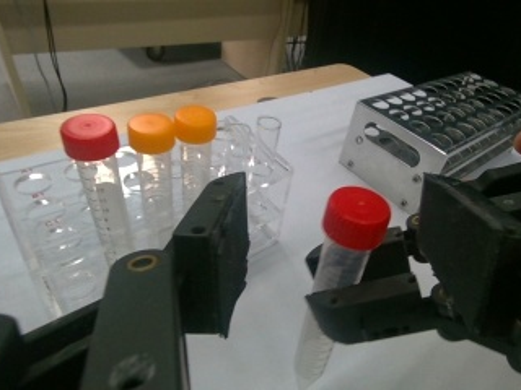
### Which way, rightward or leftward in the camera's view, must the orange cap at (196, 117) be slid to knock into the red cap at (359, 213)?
rightward

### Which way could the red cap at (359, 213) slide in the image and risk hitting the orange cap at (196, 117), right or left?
left

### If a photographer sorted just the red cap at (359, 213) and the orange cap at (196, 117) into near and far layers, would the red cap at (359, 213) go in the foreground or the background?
the foreground

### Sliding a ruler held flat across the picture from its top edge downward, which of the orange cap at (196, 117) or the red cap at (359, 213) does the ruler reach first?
the orange cap

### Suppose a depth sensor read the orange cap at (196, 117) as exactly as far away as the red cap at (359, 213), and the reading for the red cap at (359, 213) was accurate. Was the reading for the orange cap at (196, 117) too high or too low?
too low

